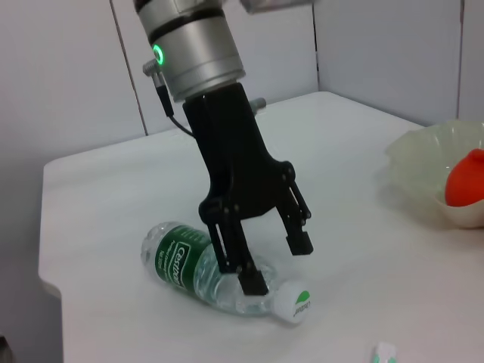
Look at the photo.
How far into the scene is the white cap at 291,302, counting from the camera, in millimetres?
That's 378 millimetres.
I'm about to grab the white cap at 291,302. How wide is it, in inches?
The white cap at 291,302: about 1.2 inches.
